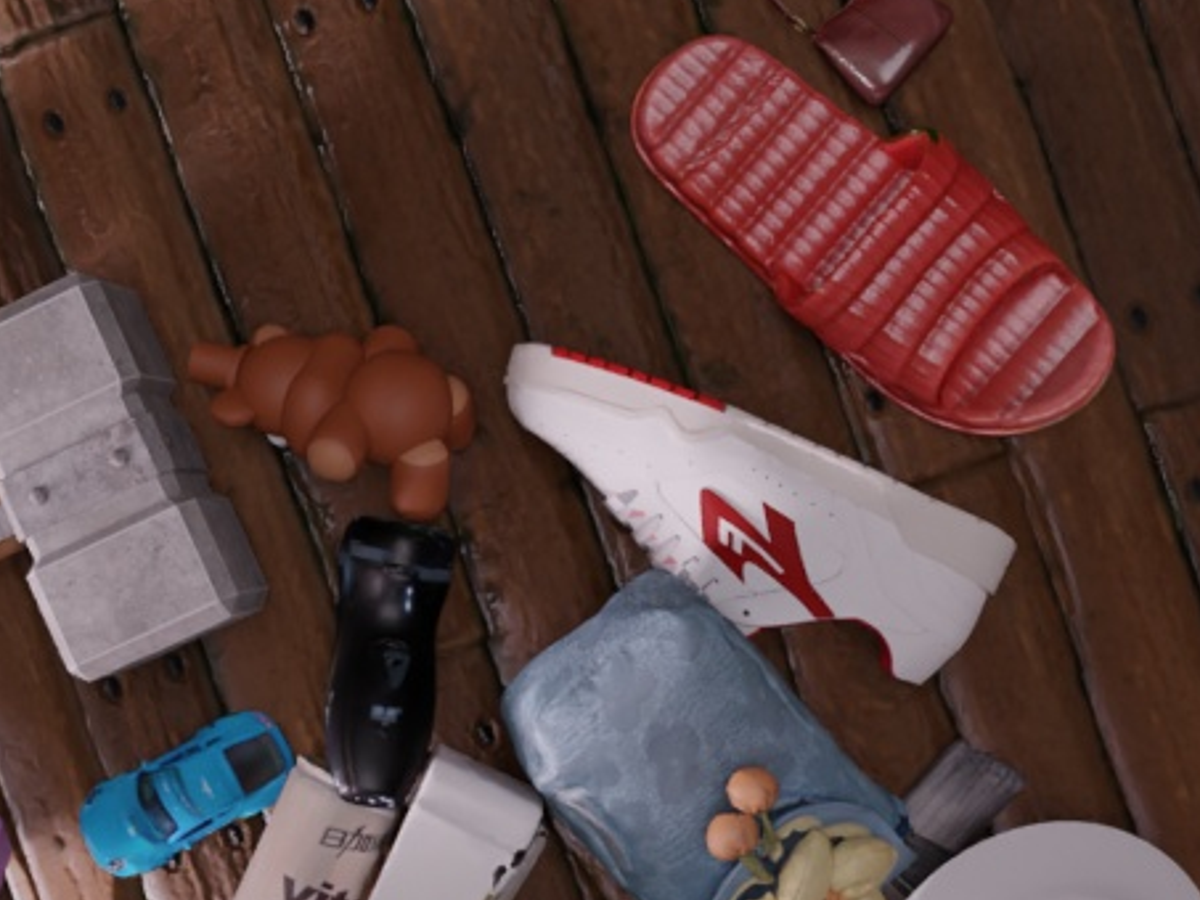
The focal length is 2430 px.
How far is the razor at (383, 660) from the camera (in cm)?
107.7
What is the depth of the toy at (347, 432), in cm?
109.6
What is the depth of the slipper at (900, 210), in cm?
108.4
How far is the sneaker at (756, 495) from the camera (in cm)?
108.1
